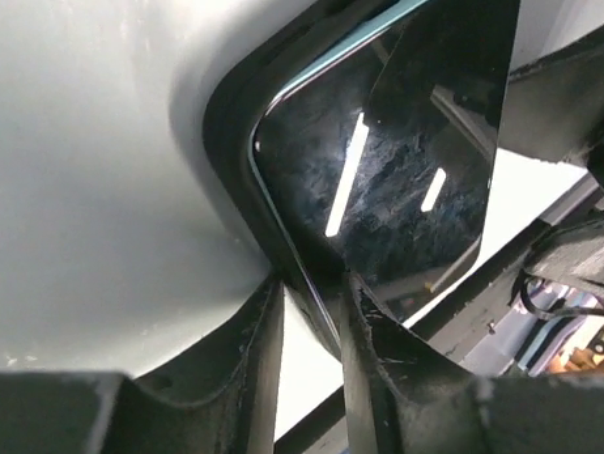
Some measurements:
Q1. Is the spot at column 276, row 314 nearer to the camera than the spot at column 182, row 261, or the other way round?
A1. the spot at column 182, row 261

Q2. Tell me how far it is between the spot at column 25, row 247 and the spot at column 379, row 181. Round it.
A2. 8 cm

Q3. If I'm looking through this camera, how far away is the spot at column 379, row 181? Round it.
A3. 13 cm

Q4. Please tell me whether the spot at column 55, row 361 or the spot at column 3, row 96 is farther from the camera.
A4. the spot at column 55, row 361

